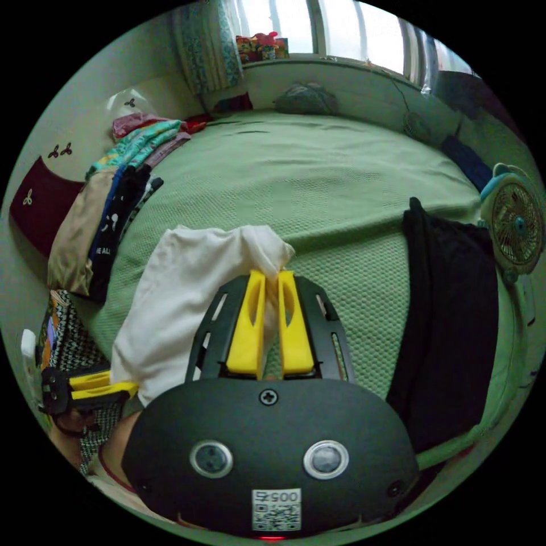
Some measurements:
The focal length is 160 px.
Depth-wise, the surface at x=337, y=191 exceeds the surface at x=209, y=373 by 8.6 inches.
The segment joining the surface at x=337, y=191 and the surface at x=300, y=231 has a length of 5.3 inches.
The z-distance from the camera to the surface at x=217, y=385 is 1.9 inches.
Measured from the camera, the surface at x=141, y=252 is 10.2 inches away.
In this image, the depth of the surface at x=366, y=354 is roughly 6.0 inches.
Of the surface at x=300, y=231 and the surface at x=339, y=306, the lower depth value goes to the surface at x=339, y=306.
